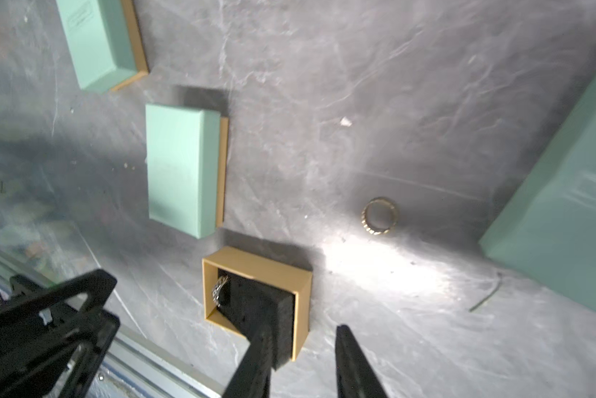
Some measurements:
> Which half of the photo should I crop off to remove the small mint-green box near [96, 12], left or right?
left
> Viewed in portrait after an anticlockwise quarter-turn, does the small mint-green box near [96, 12] lie toward the bottom or top?
bottom
